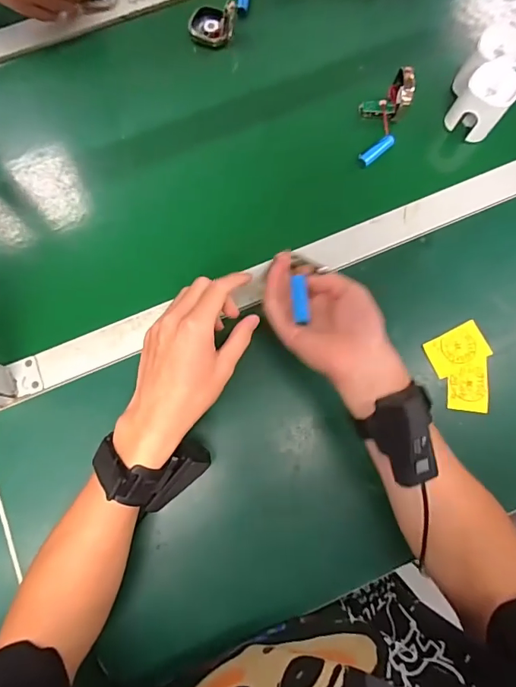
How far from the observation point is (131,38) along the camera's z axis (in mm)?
594

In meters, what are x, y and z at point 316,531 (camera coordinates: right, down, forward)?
(0.061, 0.200, 0.489)

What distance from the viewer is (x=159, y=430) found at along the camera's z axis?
0.344 meters

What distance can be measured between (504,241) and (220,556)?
1.581ft

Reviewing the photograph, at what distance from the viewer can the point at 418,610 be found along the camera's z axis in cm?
37.9

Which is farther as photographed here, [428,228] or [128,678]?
[428,228]

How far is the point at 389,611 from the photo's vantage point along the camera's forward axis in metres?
0.403

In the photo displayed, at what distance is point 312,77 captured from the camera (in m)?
0.588

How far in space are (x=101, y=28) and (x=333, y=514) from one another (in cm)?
69.8

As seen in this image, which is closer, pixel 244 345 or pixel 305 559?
pixel 244 345

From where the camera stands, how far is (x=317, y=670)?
0.319 m

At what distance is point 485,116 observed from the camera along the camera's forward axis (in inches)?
20.87

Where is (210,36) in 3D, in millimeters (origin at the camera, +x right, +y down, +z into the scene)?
(-65, -412, 577)

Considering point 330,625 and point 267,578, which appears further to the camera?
point 267,578

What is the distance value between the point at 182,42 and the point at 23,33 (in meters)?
0.216

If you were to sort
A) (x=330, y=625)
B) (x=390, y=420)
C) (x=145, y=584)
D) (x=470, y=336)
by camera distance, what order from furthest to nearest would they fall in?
(x=470, y=336)
(x=145, y=584)
(x=330, y=625)
(x=390, y=420)

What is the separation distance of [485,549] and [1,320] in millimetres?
545

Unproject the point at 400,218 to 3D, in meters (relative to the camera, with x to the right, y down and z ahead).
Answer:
(0.167, -0.149, 0.531)

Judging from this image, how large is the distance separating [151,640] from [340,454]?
25.9 centimetres

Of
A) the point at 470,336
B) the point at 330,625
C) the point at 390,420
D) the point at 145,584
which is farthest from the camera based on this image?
the point at 470,336

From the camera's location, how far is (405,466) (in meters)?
0.345

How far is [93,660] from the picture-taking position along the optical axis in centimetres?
40.6

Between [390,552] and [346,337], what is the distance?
0.800 feet
